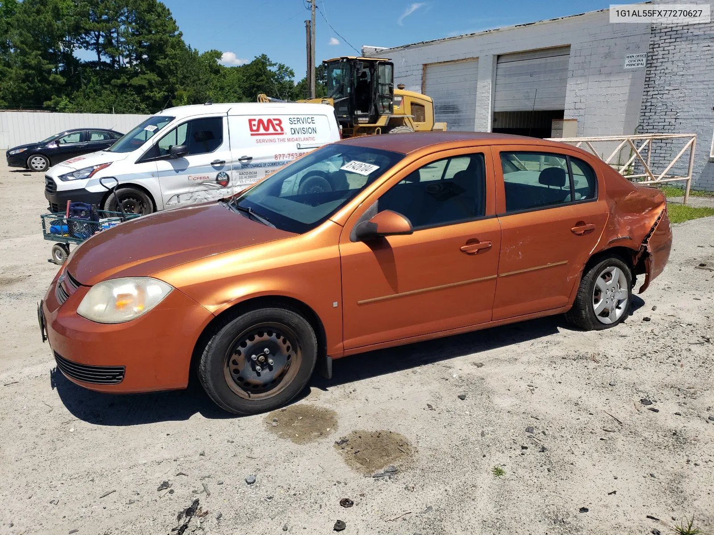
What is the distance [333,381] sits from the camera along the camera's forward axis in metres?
4.22

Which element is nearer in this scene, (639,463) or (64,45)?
(639,463)

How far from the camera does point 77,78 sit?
53.5 meters

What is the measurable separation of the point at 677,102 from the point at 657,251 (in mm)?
12562

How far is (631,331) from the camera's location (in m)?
5.21

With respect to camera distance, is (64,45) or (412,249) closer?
(412,249)

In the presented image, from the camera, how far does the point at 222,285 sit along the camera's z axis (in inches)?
132

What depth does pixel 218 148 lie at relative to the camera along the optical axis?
9.02 m

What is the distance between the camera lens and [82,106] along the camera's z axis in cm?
4503

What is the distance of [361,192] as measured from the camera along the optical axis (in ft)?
12.6

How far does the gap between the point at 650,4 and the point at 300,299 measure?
16.4 m

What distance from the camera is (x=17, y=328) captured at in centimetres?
516

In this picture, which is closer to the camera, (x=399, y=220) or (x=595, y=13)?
(x=399, y=220)

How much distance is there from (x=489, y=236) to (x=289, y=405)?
1.86 m

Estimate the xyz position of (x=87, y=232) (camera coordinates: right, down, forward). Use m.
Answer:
(-3.21, -0.42, 6.80)

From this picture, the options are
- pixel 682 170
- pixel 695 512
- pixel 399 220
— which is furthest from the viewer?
pixel 682 170

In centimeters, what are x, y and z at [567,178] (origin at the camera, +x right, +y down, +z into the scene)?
(174, -74, 471)

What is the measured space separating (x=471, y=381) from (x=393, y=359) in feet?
2.26

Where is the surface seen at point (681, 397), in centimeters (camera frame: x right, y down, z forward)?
(229, 92, 402)

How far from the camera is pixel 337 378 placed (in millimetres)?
4281

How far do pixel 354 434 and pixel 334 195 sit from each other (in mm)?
1625

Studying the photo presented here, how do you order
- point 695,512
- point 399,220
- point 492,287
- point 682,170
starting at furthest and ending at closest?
point 682,170 > point 492,287 > point 399,220 > point 695,512

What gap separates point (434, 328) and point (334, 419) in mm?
1010
